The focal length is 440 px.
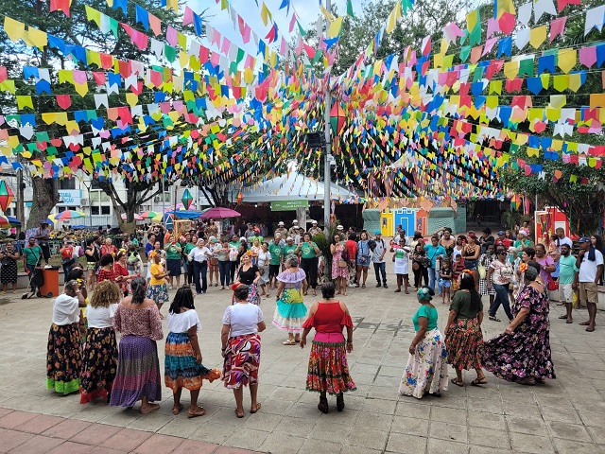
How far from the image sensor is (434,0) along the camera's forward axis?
78.4 ft

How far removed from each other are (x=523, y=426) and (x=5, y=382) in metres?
6.22

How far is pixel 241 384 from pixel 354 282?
28.7 feet

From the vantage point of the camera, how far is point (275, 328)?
8344 mm

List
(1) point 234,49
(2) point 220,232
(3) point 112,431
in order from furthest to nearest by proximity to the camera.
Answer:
(2) point 220,232 > (1) point 234,49 > (3) point 112,431

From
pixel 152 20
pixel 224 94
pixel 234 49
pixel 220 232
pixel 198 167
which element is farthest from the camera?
pixel 220 232

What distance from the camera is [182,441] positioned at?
4.11 m

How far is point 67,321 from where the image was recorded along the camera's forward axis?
525 centimetres

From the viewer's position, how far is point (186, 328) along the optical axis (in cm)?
446

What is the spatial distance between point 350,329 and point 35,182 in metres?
19.0

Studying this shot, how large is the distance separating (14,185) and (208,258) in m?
29.8

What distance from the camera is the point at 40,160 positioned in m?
10.6

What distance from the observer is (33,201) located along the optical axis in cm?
1959

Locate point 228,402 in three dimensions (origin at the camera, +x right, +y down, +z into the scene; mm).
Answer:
(-848, 2003, 4977)

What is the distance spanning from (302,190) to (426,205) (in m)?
8.29

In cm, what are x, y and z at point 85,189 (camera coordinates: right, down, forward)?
(-2107, -363, 4231)

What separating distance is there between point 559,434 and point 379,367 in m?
2.36

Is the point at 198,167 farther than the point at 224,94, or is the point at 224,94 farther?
the point at 198,167

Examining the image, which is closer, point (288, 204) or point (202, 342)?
point (202, 342)

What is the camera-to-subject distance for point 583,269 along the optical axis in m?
8.17

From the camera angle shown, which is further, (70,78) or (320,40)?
(320,40)

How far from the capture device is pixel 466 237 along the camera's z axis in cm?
1068

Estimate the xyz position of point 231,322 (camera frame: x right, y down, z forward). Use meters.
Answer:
(-0.75, 1.00, 4.61)
